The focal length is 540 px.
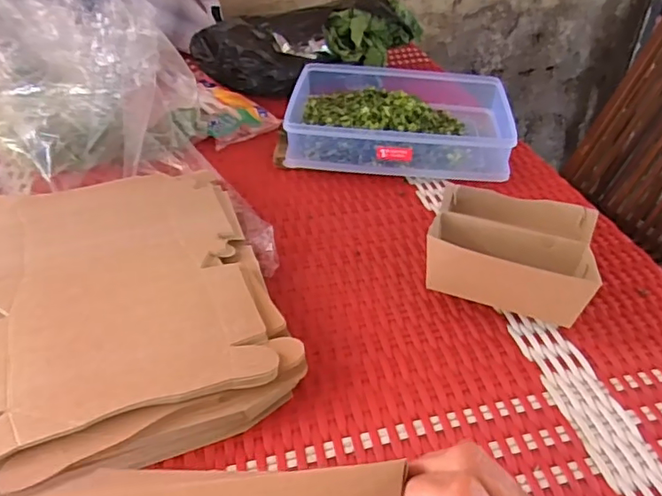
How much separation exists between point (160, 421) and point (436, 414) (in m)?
0.19

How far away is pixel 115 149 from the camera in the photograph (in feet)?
2.15

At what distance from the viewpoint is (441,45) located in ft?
4.38

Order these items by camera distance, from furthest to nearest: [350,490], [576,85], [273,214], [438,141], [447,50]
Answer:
[576,85] > [447,50] > [438,141] > [273,214] > [350,490]

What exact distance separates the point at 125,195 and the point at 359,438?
340 mm

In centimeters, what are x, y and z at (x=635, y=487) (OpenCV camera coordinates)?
(20.1, 15.8, 34.3)

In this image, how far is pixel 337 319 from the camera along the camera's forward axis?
0.47 m

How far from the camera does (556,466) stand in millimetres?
356

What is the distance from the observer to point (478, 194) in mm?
584

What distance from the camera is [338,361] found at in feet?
1.42

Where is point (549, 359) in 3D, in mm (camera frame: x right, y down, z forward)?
(178, 91, 430)

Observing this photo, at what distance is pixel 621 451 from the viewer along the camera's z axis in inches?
14.30

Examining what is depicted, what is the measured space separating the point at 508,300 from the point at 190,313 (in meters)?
0.25

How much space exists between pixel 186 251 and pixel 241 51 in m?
0.41

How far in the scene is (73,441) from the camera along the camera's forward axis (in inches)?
13.62

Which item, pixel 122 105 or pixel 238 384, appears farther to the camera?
pixel 122 105

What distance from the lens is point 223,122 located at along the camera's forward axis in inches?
28.84

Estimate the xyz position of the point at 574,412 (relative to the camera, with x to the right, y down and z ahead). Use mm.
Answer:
(181, 122, 389)

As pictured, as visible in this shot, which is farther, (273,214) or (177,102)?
(177,102)

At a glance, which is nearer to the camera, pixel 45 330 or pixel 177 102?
pixel 45 330

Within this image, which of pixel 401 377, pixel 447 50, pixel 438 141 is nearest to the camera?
pixel 401 377

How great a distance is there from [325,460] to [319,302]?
150 mm

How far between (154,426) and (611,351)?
1.169 ft
